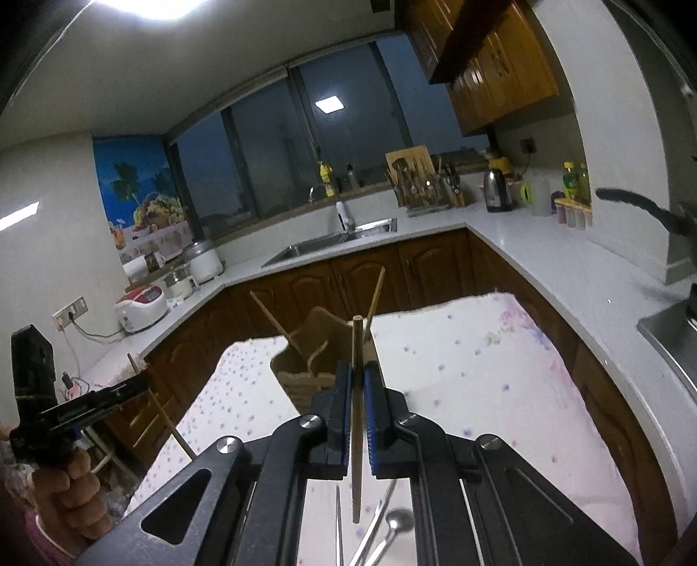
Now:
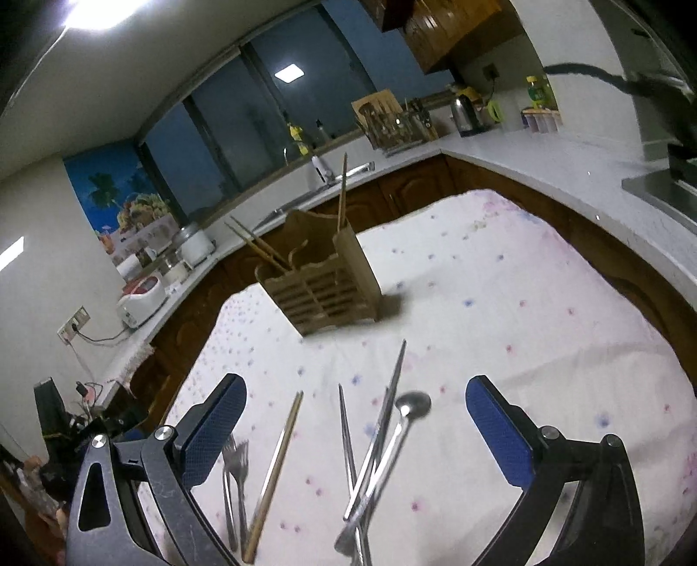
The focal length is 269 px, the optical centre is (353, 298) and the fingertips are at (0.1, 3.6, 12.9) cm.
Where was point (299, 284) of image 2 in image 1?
[313, 386]
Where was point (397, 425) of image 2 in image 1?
[384, 539]
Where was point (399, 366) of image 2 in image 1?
[394, 483]
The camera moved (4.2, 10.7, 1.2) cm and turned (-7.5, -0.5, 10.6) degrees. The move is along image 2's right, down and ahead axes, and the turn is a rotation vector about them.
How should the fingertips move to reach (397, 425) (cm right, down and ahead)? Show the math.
Match in image 1: (384, 539)
Lens distortion: too large to triangulate
Estimated depth ≈ 24.2 cm
Right of the camera ≈ 4.4 cm
Down from the camera ≈ 12.6 cm
From the fingertips = (right, down, depth) - fingertips = (4.4, 12.6, 24.2) - (0.1, 3.6, 12.9) = (4.3, 9.0, 11.3) cm
Between the fingers? no
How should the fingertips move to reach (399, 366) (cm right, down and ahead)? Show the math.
Match in image 1: (394, 483)
Lens distortion: too large to triangulate
Estimated depth ≈ 30.4 cm
Right of the camera ≈ 5.4 cm
Down from the camera ≈ 8.0 cm
From the fingertips = (right, down, depth) - fingertips = (5.4, 8.0, 30.4) - (0.1, 3.6, 12.9) = (5.3, 4.4, 17.5) cm
Between the fingers? no
